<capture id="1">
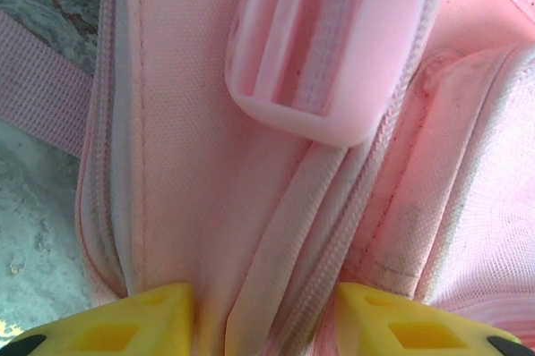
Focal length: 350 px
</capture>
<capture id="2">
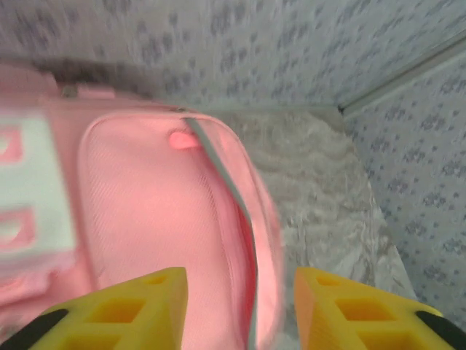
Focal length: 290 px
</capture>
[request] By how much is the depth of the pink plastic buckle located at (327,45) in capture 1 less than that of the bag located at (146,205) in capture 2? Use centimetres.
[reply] 15.6cm
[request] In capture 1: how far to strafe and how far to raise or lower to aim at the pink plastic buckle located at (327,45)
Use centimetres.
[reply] right by 1.2cm, then up by 6.4cm
